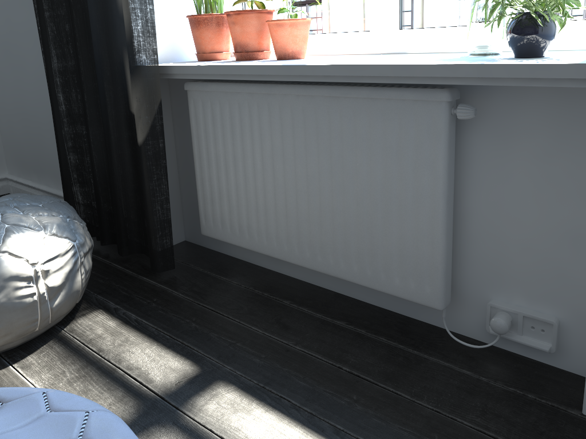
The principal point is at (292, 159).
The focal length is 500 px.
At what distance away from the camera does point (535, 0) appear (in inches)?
43.4

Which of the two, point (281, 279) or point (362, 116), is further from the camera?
point (281, 279)

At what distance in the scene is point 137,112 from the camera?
1.73 meters

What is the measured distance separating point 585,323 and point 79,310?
4.87 ft

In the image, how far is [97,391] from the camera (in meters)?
1.27

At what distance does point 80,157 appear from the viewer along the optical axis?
2.13 meters

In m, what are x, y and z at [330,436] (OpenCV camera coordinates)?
(0.08, 0.60, 1.09)

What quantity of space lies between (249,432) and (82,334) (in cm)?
69

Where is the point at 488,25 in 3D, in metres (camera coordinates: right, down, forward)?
(0.49, -0.34, 1.27)

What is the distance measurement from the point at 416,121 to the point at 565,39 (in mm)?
538

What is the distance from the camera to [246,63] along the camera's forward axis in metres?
1.65

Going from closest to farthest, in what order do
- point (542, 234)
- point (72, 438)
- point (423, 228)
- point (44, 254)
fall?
point (72, 438) → point (542, 234) → point (423, 228) → point (44, 254)

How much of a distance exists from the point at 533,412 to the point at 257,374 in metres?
0.65

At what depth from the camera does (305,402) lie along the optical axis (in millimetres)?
1199

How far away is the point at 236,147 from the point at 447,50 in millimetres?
773

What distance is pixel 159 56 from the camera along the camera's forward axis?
2000 millimetres

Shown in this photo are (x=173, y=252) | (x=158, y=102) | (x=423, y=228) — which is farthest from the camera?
(x=173, y=252)

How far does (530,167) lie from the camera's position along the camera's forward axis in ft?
3.98

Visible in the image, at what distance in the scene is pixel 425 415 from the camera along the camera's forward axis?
1138mm

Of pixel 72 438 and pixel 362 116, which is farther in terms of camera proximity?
pixel 362 116

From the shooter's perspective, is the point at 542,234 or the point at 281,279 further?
the point at 281,279

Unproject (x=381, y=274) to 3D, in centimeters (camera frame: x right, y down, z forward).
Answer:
(26, 33, 145)

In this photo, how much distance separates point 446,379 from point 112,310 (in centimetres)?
106
